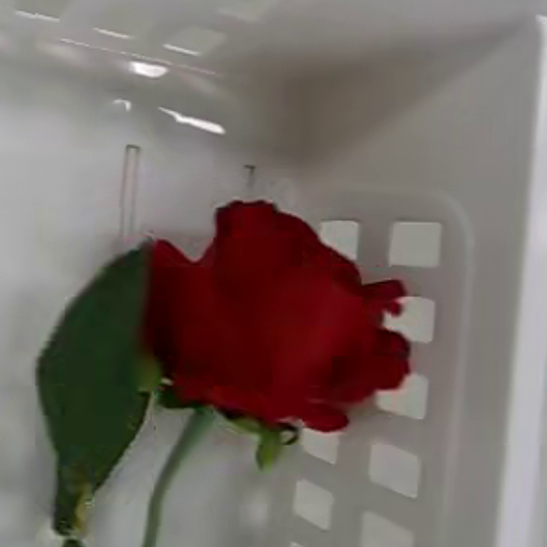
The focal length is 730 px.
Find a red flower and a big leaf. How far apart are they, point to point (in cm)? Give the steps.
Red flower: pixel (269, 318), depth: about 20.7 cm
Big leaf: pixel (89, 381), depth: about 22.6 cm
Offset across the image: about 5.8 cm
Depth offset = 22.6 - 20.7 = 1.9 cm
Distance = sqrt(offset across the image^2 + depth offset^2) = sqrt(5.8^2 + 1.9^2) = 6.1 cm
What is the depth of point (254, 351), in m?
0.208
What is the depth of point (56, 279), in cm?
24.5
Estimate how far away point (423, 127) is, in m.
0.238
